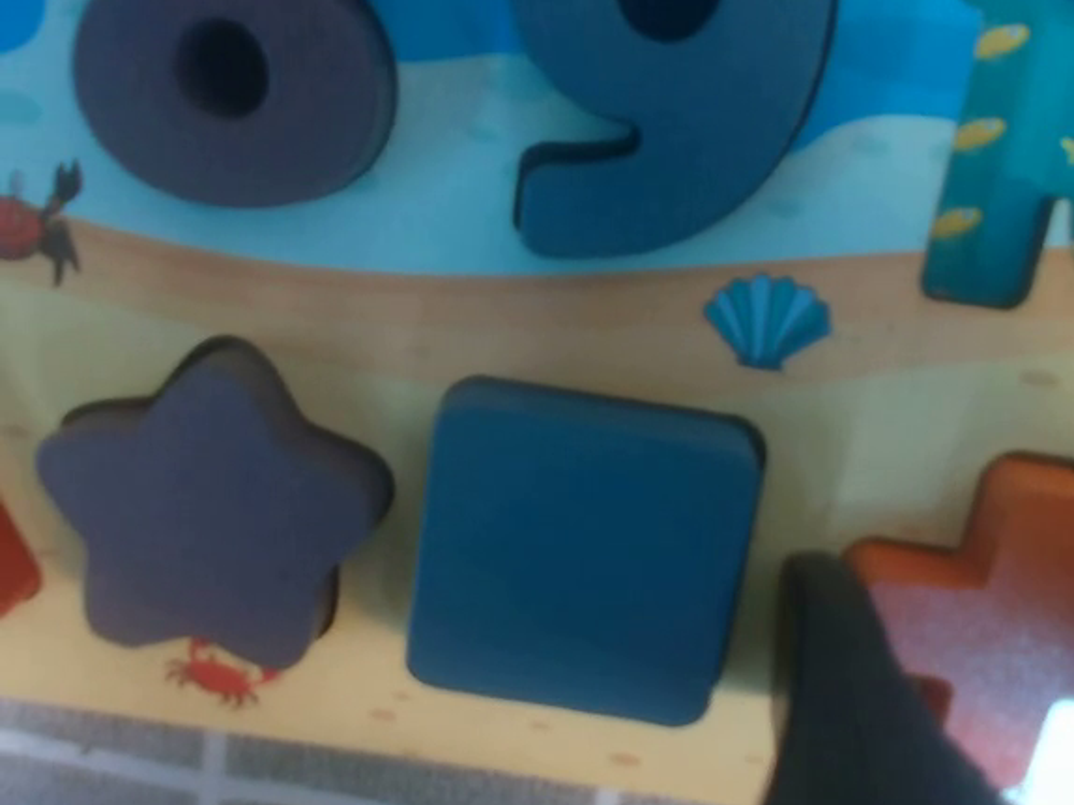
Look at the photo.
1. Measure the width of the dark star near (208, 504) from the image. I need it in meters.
0.034 meters
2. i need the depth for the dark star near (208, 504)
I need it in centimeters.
11.5 centimeters
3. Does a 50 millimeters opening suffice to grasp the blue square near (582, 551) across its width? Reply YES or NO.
YES
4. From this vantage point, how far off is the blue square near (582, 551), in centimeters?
11.4 centimeters
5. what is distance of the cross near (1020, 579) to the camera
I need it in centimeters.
11.5 centimeters
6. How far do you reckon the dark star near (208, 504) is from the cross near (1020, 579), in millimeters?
82 millimeters
